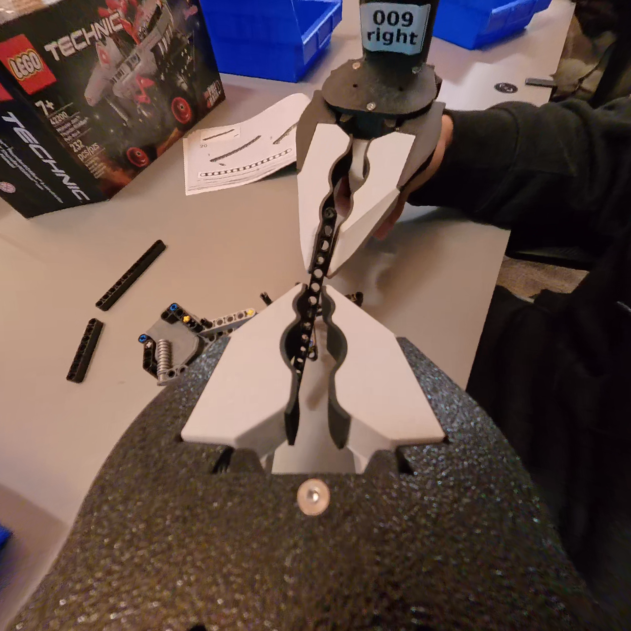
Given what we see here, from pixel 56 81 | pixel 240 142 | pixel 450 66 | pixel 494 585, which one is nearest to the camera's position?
pixel 494 585

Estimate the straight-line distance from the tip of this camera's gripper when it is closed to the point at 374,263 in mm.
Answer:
129

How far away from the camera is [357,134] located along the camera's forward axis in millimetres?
186

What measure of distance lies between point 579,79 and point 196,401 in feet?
4.074

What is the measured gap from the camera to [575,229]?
10.65 inches

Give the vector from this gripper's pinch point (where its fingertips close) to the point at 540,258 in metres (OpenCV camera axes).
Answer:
(0.264, -0.053, 0.158)

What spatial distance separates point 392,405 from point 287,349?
42 millimetres

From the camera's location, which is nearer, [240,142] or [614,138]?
[614,138]

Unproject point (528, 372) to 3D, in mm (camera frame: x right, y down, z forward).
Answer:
(181, 49, 225)

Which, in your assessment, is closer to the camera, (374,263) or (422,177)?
(422,177)

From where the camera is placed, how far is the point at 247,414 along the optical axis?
6.9 cm

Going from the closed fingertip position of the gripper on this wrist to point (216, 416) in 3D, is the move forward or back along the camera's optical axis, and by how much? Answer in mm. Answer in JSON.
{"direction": "back", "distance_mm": 84}

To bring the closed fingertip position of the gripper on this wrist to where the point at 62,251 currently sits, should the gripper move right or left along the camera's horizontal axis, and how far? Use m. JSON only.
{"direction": "left", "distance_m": 0.267}

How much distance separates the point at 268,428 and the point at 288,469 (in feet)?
0.446

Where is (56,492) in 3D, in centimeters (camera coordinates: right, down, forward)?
(-17.3, 11.8, 17.7)

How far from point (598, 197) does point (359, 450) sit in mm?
335

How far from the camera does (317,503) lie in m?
0.053

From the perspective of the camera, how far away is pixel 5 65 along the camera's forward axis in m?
0.212

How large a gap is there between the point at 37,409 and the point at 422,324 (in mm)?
313

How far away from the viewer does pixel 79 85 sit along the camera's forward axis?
256 mm

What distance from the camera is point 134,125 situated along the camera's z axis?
1.028 ft

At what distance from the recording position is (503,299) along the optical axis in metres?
0.309

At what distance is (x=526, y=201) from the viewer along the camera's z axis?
0.841 ft

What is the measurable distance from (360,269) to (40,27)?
33.8cm

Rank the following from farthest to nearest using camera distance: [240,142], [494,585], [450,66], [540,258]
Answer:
1. [450,66]
2. [240,142]
3. [540,258]
4. [494,585]

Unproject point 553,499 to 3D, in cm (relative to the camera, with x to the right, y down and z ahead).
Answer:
(15.6, 12.0, 17.3)

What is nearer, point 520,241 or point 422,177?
point 422,177
